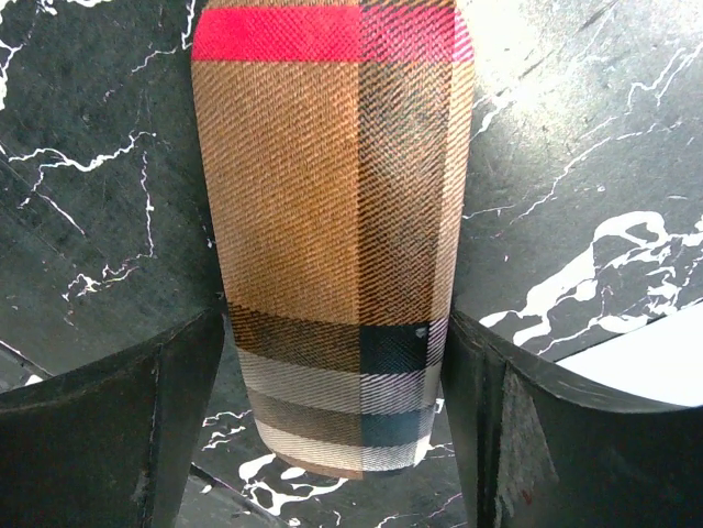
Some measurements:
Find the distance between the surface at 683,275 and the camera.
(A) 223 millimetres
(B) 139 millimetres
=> B
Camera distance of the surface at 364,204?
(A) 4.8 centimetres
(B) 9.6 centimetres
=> B
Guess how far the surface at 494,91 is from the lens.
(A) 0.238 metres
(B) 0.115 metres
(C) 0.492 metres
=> B
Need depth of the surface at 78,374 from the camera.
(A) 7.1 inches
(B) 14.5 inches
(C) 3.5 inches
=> C
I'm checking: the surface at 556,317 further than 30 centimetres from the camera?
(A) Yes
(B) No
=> B
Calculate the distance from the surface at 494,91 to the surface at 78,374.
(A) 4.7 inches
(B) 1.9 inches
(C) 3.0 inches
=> A
